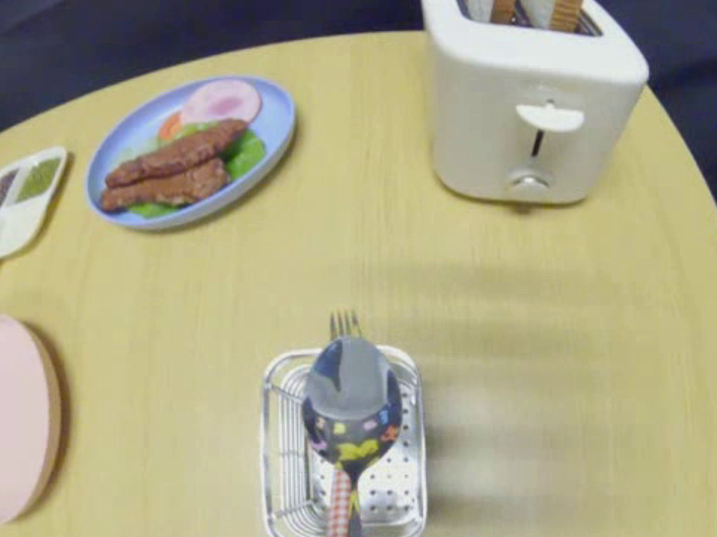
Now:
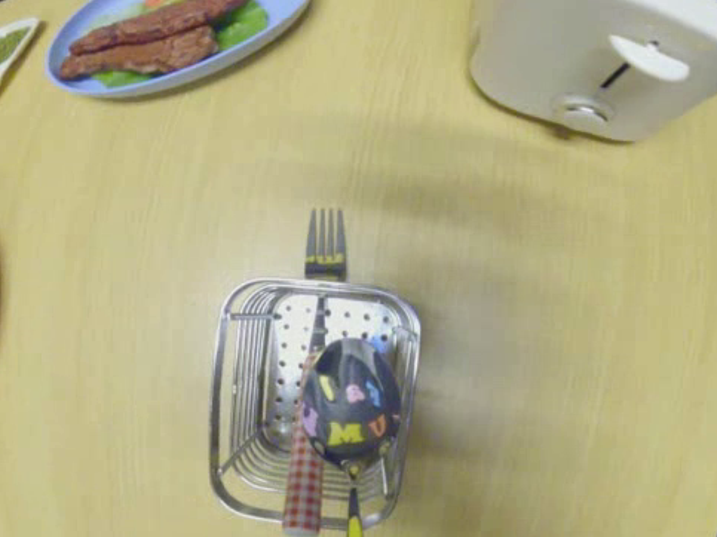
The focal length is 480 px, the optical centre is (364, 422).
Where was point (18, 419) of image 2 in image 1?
[91, 516]
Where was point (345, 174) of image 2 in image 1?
[353, 283]
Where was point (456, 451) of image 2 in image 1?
[489, 500]
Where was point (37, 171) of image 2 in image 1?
[92, 298]
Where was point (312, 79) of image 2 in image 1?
[310, 205]
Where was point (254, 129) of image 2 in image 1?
[272, 253]
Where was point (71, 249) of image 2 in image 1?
[132, 365]
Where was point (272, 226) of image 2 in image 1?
[300, 336]
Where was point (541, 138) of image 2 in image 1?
[505, 218]
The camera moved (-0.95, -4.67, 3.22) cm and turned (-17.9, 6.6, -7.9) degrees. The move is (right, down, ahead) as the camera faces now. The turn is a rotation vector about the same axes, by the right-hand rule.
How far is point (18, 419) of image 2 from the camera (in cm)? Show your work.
In image 1: (91, 516)
Lens distortion: too large to triangulate
Estimated depth ≈ 28.3 cm
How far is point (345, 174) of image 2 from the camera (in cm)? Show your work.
In image 1: (353, 283)
Lens distortion: too large to triangulate
Estimated depth ≈ 24.6 cm
